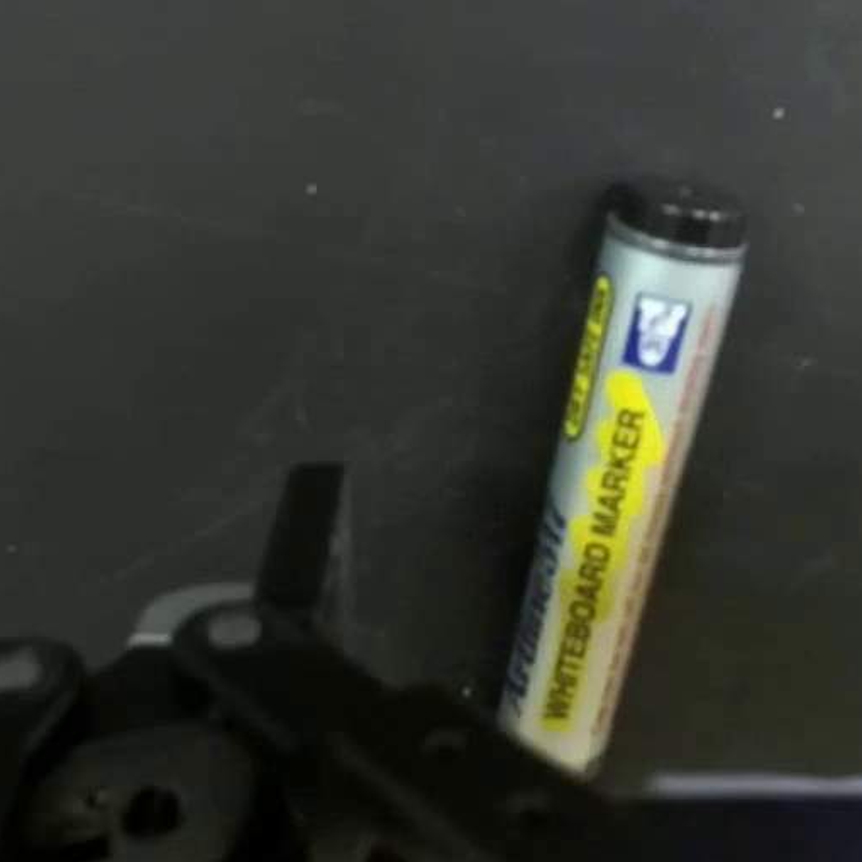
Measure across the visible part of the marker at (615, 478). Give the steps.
Actual size ≈ 1.7 cm
Endpoints: (553, 465), (674, 492)
Size in pixels = √((674 − 553)² + (492 − 465)²) = 124 px
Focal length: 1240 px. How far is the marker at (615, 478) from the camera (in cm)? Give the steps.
Depth = focal length × actual size ÷ size in pixels = 1240 × 1.7 ÷ 124 = 17.0 cm
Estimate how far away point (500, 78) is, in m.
0.168
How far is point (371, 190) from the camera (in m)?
0.173
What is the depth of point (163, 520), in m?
0.190
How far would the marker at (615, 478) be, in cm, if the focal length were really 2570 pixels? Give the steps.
Depth = focal length × actual size ÷ size in pixels = 2570 × 1.7 ÷ 124 = 35.2 cm
